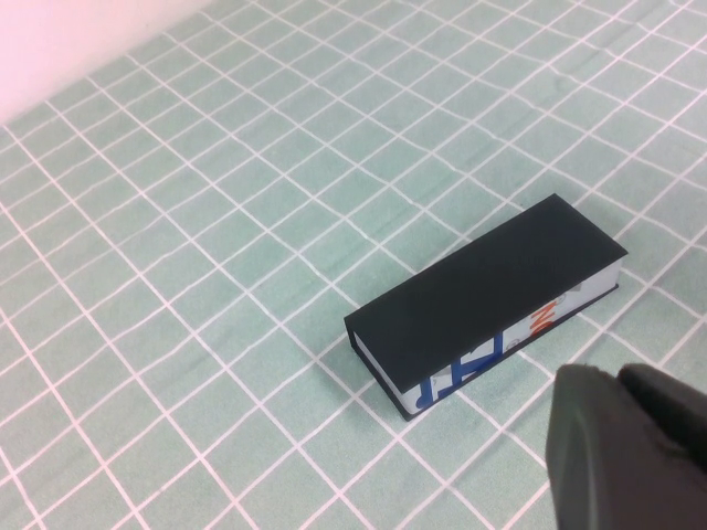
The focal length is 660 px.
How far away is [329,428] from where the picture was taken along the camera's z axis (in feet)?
1.330

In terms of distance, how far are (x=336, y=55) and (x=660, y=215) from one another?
33.5cm

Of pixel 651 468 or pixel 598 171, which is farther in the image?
pixel 598 171

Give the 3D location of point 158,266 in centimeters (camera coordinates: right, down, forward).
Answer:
(-14.7, -0.7, 51.5)

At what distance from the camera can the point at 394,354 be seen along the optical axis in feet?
1.226

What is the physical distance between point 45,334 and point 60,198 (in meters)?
0.147

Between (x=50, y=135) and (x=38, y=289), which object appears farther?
(x=50, y=135)

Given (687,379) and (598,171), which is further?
(598,171)

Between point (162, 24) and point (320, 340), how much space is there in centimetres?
46.6

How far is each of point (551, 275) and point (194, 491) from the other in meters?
0.246

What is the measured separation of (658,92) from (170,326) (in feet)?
1.361

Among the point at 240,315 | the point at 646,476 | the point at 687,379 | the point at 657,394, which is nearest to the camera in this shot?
the point at 646,476

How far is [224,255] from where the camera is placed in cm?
50.9

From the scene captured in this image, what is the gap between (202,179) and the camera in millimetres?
567

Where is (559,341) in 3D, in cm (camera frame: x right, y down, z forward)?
(12.9, 4.1, 41.2)

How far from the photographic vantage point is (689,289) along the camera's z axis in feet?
1.371

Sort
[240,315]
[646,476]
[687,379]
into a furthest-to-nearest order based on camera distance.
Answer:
[240,315] > [687,379] > [646,476]

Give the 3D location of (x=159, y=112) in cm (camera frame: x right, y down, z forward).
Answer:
(-18.0, -15.6, 63.7)

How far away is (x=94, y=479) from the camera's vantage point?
41.4 centimetres

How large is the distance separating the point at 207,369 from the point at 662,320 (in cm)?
29.0

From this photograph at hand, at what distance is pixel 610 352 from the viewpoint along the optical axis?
402mm

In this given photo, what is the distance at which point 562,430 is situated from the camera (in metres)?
0.105

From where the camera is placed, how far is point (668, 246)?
1.441 feet
